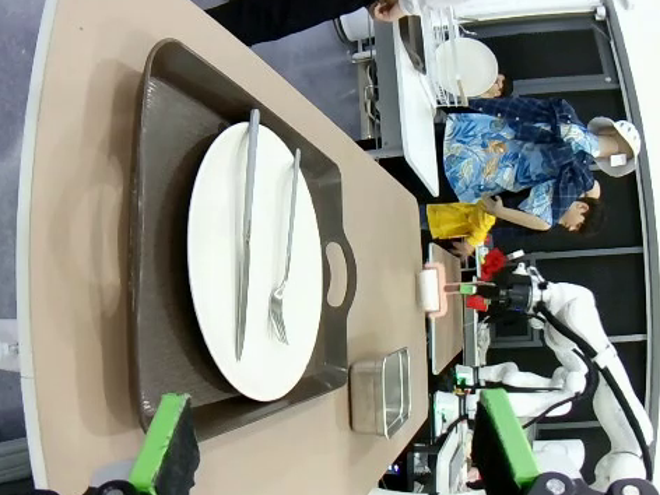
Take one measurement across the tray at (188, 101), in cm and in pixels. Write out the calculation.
True size ~ 28.7 cm
Edges: (243, 88), (243, 425)
Size in pixels = 425 - 88 = 337 px
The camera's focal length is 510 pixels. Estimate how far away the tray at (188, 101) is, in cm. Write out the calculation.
Depth = focal length * true size / size in pixels = 510 * 28.7 / 337 = 43.4 cm
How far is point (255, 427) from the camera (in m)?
0.471
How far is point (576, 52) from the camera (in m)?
4.355
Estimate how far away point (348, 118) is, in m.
3.583
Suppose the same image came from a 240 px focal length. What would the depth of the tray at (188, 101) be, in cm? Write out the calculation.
Depth = focal length * true size / size in pixels = 240 * 28.7 / 337 = 20.4 cm
